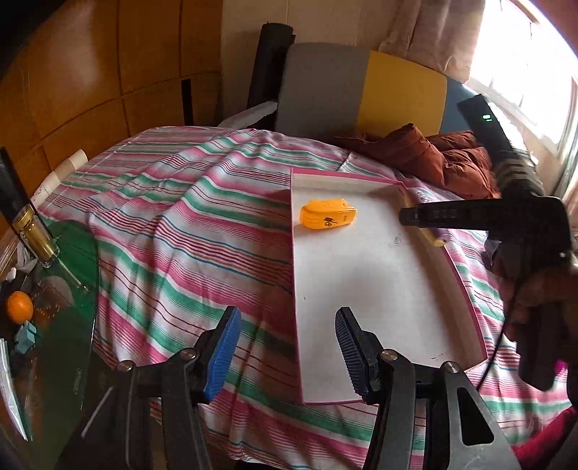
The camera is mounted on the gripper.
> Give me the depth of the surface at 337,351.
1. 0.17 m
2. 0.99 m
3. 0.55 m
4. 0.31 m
1. 0.17 m
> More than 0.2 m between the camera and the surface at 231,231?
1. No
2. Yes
2. Yes
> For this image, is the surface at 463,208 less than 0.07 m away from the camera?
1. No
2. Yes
1. No
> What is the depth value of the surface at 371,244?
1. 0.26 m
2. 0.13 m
1. 0.26 m
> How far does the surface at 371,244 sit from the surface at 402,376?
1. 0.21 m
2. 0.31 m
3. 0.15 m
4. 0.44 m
1. 0.21 m
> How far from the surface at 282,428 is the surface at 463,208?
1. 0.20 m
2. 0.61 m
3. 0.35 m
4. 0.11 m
1. 0.20 m
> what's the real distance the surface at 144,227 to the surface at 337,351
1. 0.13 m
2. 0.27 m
2. 0.27 m
